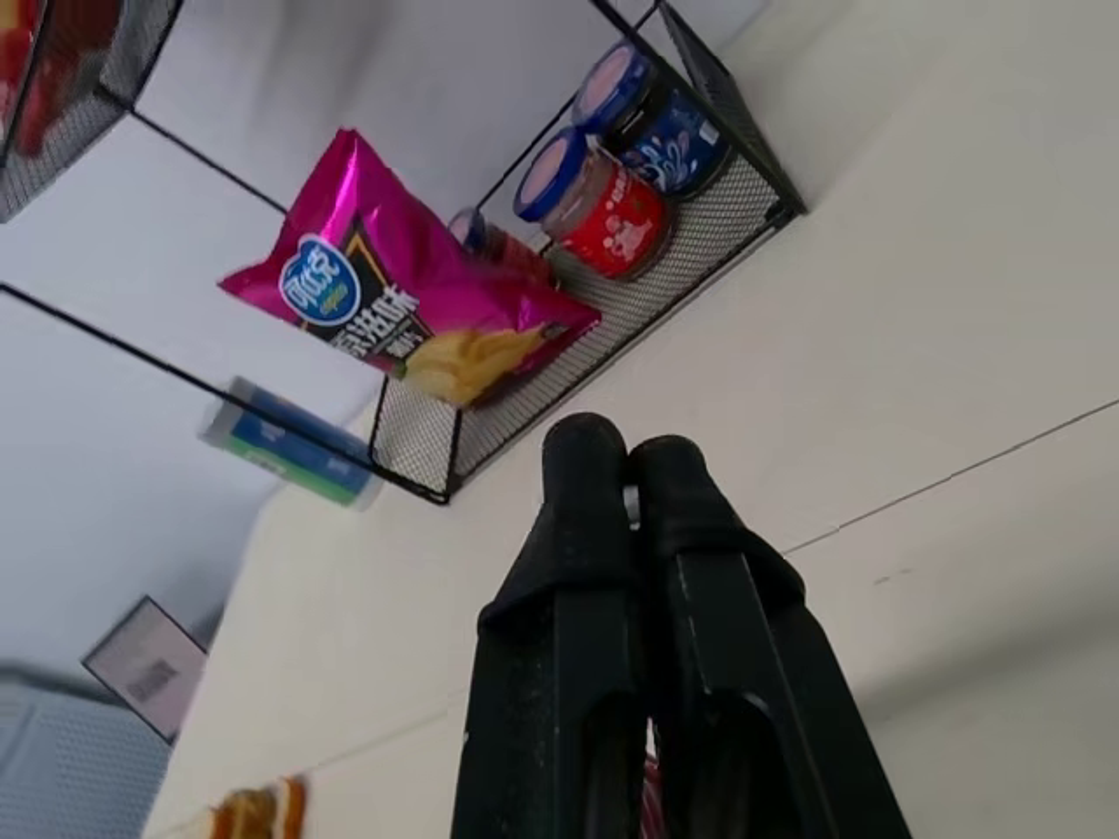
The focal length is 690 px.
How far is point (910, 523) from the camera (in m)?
0.215
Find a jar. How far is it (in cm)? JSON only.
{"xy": [600, 210], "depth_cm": 38.9}
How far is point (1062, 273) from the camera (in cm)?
21.3
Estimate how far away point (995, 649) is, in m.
0.181
